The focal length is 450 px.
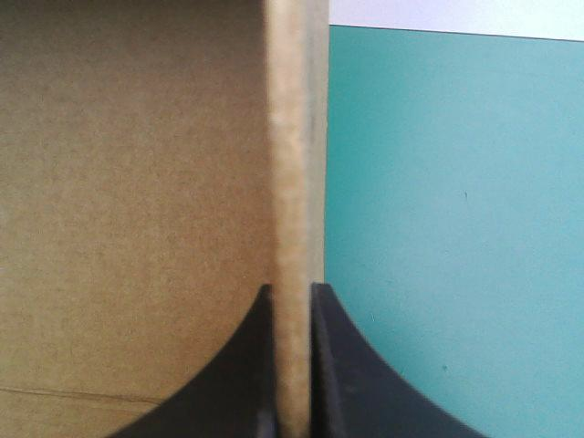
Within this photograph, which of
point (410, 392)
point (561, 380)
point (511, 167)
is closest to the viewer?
point (410, 392)

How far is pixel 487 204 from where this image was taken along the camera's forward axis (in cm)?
45.2

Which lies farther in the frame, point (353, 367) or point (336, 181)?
point (336, 181)

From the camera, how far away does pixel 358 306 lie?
1.466 feet

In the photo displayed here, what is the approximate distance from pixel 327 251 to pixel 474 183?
0.17 meters

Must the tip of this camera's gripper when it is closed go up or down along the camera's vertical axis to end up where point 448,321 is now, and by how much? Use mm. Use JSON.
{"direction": "down", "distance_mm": 82}

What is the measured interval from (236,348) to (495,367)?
1.239ft

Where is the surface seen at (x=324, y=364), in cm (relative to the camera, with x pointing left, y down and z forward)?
(-0.6, 3.0, 8.1)

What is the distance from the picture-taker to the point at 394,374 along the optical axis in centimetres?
7.9

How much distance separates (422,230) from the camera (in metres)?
0.46

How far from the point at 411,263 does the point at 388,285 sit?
32mm

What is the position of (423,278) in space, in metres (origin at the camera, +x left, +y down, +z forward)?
(-0.129, 0.079, 0.440)

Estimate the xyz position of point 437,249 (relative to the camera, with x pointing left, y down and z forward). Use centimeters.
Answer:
(-14.5, 5.1, 44.8)

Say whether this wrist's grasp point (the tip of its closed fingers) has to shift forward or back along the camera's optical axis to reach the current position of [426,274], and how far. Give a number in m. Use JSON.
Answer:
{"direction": "forward", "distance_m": 0.319}

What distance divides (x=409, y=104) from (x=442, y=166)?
88 mm

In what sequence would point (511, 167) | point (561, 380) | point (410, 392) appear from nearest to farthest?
point (410, 392) → point (561, 380) → point (511, 167)

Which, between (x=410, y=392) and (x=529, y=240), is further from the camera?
(x=529, y=240)

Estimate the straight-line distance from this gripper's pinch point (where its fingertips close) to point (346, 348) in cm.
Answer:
3.7

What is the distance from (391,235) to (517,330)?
14.0 cm

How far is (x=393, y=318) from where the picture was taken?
1.421 feet

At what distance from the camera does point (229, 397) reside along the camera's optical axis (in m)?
0.07

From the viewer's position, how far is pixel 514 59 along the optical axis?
1.660 ft

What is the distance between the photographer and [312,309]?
102 mm

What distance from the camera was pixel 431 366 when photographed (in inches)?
16.03

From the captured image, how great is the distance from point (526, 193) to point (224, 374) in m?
0.44

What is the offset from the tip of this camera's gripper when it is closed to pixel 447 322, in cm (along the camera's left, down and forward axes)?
(-14.3, 8.3, 29.6)

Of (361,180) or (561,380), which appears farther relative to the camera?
(361,180)
